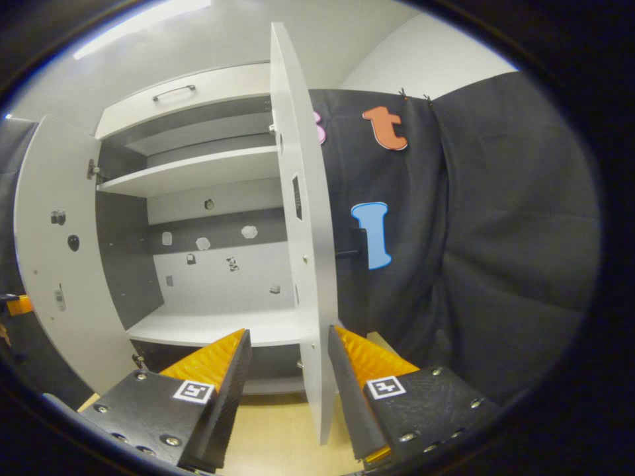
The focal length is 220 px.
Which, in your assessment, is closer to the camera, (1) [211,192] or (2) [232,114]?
(2) [232,114]

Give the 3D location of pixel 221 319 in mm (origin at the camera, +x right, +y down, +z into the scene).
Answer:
(-250, 251, 487)

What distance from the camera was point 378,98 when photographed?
0.766m

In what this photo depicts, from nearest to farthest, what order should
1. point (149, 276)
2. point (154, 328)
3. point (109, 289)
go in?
1. point (109, 289)
2. point (154, 328)
3. point (149, 276)

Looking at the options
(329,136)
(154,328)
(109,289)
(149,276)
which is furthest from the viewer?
(329,136)

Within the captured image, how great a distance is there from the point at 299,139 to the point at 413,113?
102.0 cm

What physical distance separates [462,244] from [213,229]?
941mm

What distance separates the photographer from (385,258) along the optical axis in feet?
2.645

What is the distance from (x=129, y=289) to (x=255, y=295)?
0.368m

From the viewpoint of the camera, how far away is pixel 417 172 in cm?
79.5

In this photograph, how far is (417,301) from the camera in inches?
34.21

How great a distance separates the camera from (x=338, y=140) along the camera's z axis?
2.485ft

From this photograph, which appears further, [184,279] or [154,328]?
[184,279]

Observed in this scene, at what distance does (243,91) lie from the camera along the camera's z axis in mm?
296

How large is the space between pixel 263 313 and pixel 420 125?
108.8 cm

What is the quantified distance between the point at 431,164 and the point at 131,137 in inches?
41.55

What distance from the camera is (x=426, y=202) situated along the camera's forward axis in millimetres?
798

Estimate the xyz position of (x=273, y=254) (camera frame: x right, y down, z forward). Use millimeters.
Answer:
(-125, 53, 591)

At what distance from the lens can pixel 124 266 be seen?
35.6 centimetres

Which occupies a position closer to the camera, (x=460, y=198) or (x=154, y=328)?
(x=154, y=328)

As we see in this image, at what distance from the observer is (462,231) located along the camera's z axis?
0.756 meters

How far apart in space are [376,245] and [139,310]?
32.80 inches

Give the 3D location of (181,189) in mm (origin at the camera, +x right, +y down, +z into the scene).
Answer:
(-371, -158, 485)
